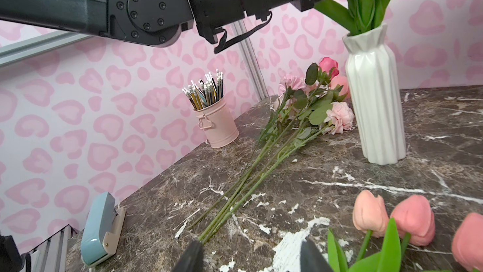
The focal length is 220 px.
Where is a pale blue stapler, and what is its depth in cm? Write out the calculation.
Position in the image: (101, 227)
Endpoints: (93, 266), (111, 194)
Apparent size = √((111 − 93)² + (266 − 194)²) = 74 px
True size ≈ 13.7 cm
Distance = focal length × true size ÷ apparent size = 220 × 13.7 ÷ 74 = 40.7 cm
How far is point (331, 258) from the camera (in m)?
0.237
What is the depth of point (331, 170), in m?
0.365
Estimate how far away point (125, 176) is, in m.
0.655
